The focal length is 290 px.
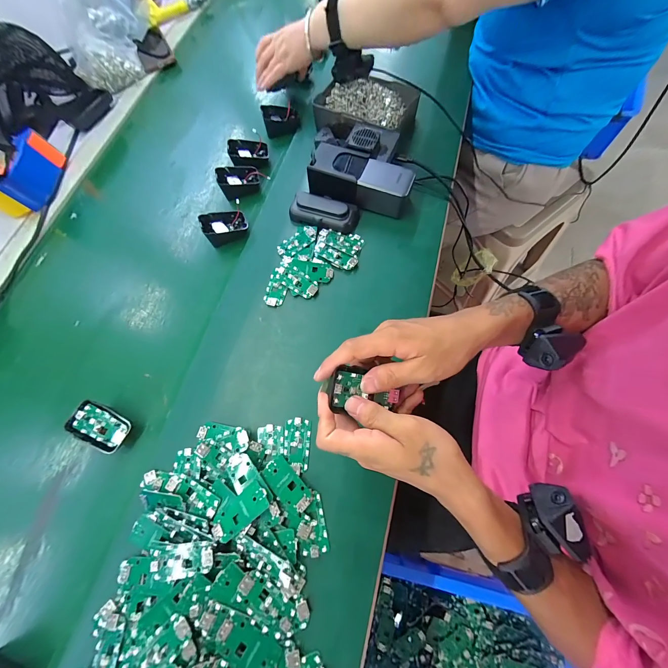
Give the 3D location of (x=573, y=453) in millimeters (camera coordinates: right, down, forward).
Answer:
(264, 131, 319)

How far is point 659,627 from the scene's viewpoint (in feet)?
0.682

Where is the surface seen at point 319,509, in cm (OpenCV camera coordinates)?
(-1.7, 19.7, 32.5)

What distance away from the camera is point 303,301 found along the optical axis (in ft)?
1.374

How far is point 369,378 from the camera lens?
26.3 centimetres

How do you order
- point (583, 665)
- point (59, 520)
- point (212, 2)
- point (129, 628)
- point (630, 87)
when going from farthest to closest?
point (212, 2)
point (630, 87)
point (59, 520)
point (129, 628)
point (583, 665)

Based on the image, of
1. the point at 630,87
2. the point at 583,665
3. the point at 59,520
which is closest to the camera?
the point at 583,665

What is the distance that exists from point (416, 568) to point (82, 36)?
4.057ft

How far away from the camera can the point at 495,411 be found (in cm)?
41.2

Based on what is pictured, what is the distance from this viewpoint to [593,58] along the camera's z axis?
455mm

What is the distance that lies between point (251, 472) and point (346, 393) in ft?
0.527

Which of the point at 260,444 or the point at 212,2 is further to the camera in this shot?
the point at 212,2

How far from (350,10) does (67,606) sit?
89.3 cm

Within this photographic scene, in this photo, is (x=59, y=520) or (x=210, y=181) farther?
(x=210, y=181)

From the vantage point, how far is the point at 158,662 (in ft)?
0.879

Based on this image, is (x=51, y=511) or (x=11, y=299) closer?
(x=51, y=511)

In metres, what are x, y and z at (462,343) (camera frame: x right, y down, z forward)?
(0.113, 0.009, 0.256)

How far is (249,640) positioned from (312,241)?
0.470 meters

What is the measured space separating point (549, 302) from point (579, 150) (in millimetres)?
477

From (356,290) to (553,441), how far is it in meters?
0.308

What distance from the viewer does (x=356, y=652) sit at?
289 mm

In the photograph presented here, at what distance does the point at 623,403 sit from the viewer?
0.872 ft

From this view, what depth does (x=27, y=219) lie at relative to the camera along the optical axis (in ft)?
1.790
